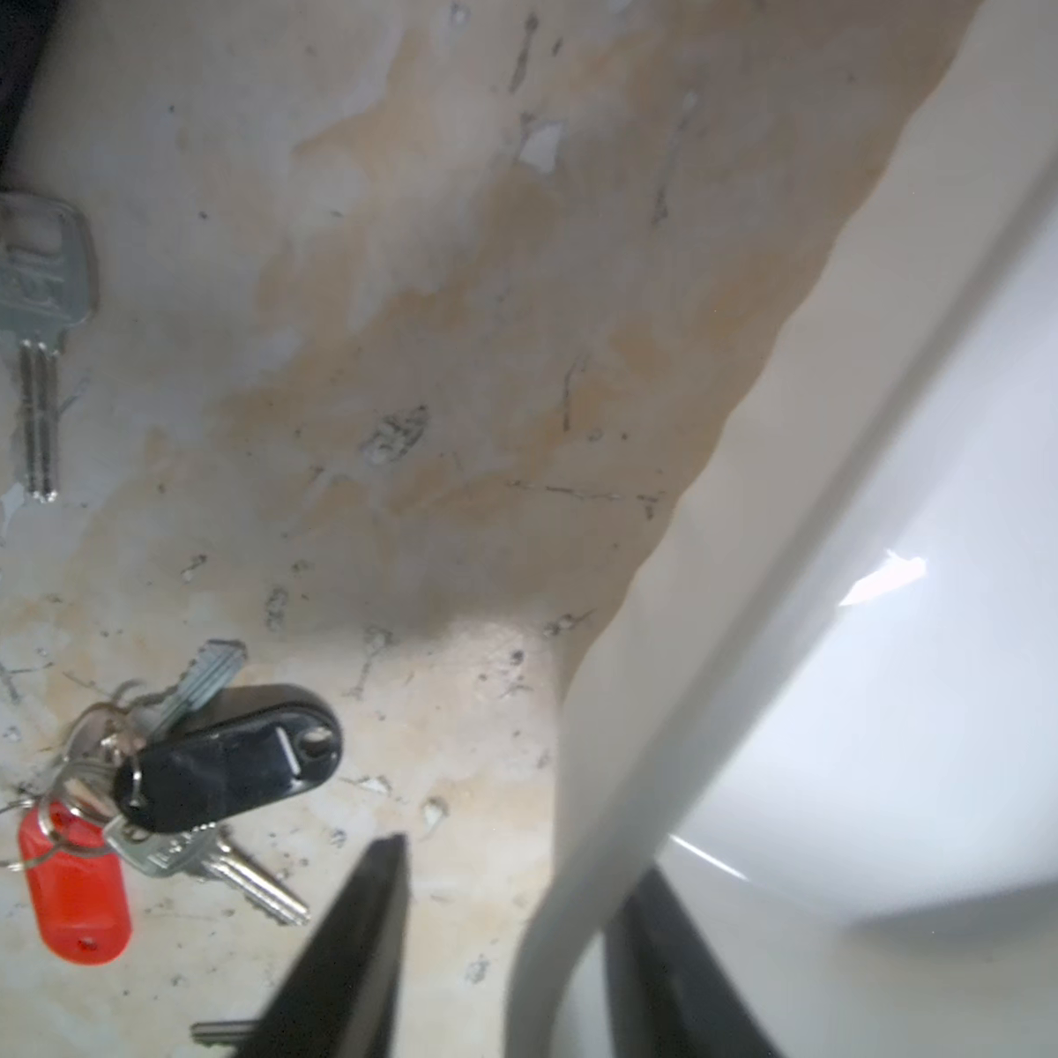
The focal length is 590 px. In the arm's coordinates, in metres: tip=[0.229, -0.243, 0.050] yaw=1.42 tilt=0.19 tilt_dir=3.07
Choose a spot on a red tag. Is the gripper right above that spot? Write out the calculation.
Red tag: pixel (79, 901)
Where the gripper would land: (525, 721)
Error right in the picture ≈ -0.113 m
Error up in the picture ≈ -0.051 m
Picture right, in the arm's axes = (cos(yaw), sin(yaw)) = (cos(1.42), sin(1.42)) = (0.150, 0.989)
Picture up, in the arm's axes = (-sin(yaw), cos(yaw)) = (-0.989, 0.150)
Move = error right × picture right + error up × picture up = -0.113 × (0.150, 0.989) + (-0.051) × (-0.989, 0.150) = (0.033, -0.119) m
Goal = tip + move = (0.229, -0.243) + (0.033, -0.119) = (0.262, -0.362) m
Distance to move = √(0.033² + (-0.119)²) = 0.123 m
Lined up (within 0.02 m)? 0.123 ≥ 0.02, so no
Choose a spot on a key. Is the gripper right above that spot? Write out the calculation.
Key: pixel (33, 292)
Where the gripper would land: (525, 721)
Error right in the picture ≈ -0.090 m
Error up in the picture ≈ 0.084 m
Picture right, in the arm's axes = (cos(yaw), sin(yaw)) = (cos(1.42), sin(1.42)) = (0.150, 0.989)
Picture up, in the arm's axes = (-sin(yaw), cos(yaw)) = (-0.989, 0.150)
Move = error right × picture right + error up × picture up = -0.090 × (0.150, 0.989) + 0.084 × (-0.989, 0.150) = (-0.097, -0.076) m
Goal = tip + move = (0.229, -0.243) + (-0.097, -0.076) = (0.132, -0.319) m
Distance to move = √((-0.097)² + (-0.076)²) = 0.123 m
Lined up (within 0.02 m)? 0.123 ≥ 0.02, so no
